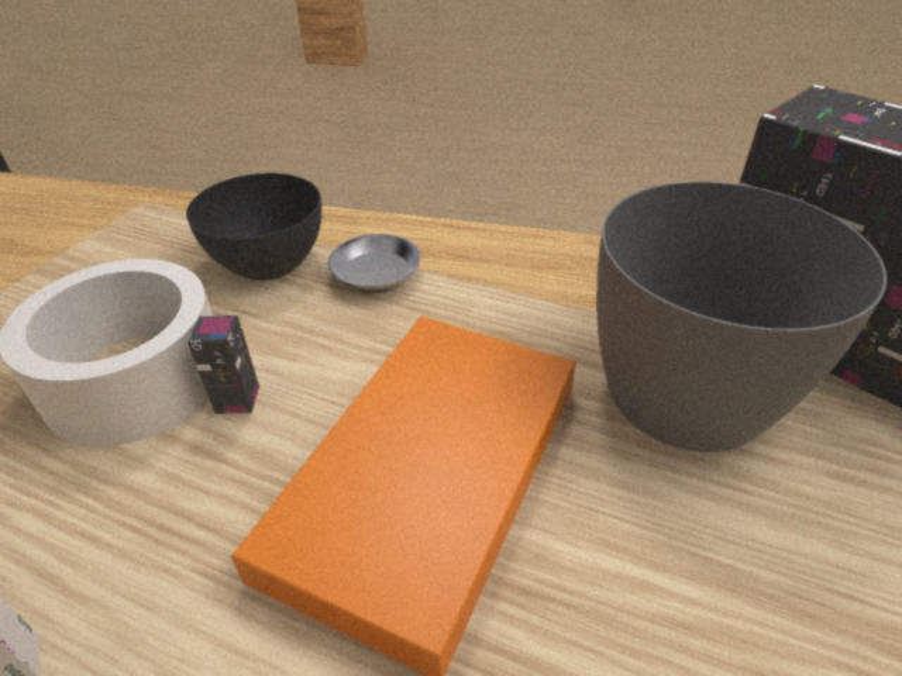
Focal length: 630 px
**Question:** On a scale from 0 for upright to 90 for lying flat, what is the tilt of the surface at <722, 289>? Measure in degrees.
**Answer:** 13

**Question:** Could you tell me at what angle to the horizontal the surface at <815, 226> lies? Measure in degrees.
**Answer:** 89

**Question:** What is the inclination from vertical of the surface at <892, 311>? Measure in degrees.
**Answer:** 0

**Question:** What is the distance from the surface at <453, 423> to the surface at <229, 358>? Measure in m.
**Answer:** 0.116

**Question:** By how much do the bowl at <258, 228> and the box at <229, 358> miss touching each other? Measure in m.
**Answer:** 0.081

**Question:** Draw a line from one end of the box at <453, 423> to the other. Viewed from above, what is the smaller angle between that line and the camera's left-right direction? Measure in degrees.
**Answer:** 65

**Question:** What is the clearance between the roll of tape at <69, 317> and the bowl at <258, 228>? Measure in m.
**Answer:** 0.033

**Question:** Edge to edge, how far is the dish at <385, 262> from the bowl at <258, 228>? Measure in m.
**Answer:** 0.013

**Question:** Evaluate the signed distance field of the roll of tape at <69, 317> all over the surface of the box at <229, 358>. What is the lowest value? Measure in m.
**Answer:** 0.004

